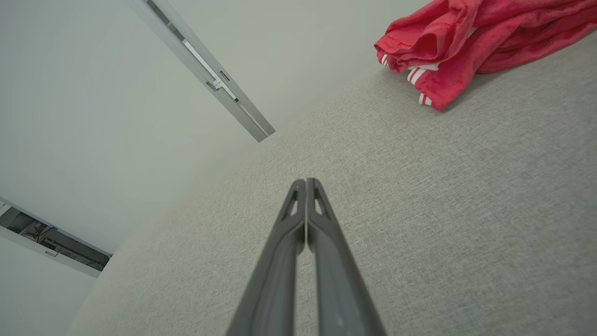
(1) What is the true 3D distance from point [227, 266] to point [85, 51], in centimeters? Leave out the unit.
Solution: 76.6
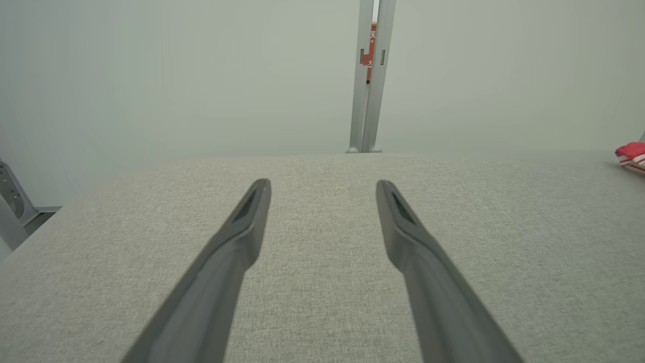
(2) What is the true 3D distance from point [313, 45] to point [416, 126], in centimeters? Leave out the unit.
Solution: 36.6
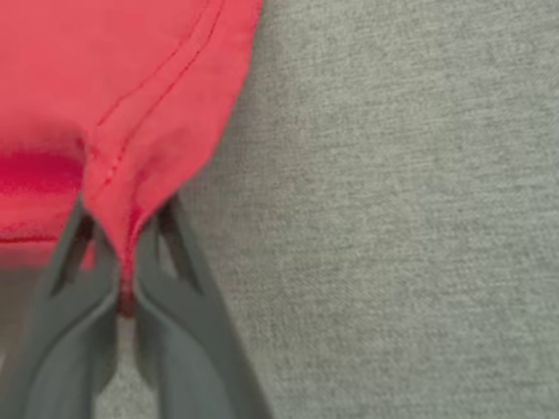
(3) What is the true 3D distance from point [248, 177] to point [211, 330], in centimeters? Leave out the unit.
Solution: 10.9
